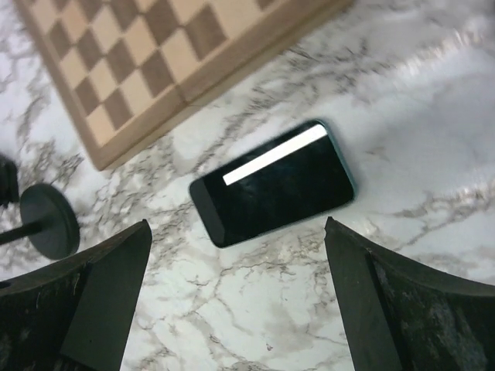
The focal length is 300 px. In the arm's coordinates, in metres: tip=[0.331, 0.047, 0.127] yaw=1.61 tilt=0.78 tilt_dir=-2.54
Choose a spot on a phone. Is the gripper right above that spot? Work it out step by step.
Phone: pixel (295, 178)
Going straight down, the gripper lands at: (302, 185)
Offset right in the image ≈ -0.007 m
Offset up in the image ≈ 0.004 m
Image right, in the arm's axes = (cos(yaw), sin(yaw)) = (cos(1.61), sin(1.61)) = (-0.039, 0.999)
Image up, in the arm's axes = (-sin(yaw), cos(yaw)) = (-0.999, -0.039)
Move = offset right · image right + offset up · image up = -0.007 · (-0.039, 0.999) + 0.004 · (-0.999, -0.039) = (-0.004, -0.007) m
Goal = tip + move = (0.331, 0.047) + (-0.004, -0.007) = (0.327, 0.040) m
Length of the move = √((-0.004)² + (-0.007)²) = 0.008 m
Lined up (within 0.02 m)? 0.008 < 0.02, so yes
